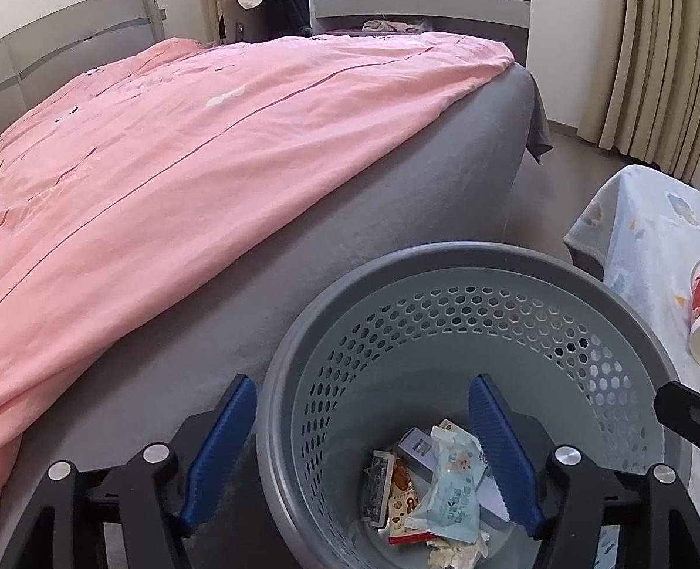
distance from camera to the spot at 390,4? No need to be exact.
70 inches
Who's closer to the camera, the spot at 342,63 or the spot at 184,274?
the spot at 184,274
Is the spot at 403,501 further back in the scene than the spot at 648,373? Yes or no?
yes
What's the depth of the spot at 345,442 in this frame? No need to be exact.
12 inches
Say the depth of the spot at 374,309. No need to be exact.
10 inches
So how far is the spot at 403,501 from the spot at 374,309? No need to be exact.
8 inches
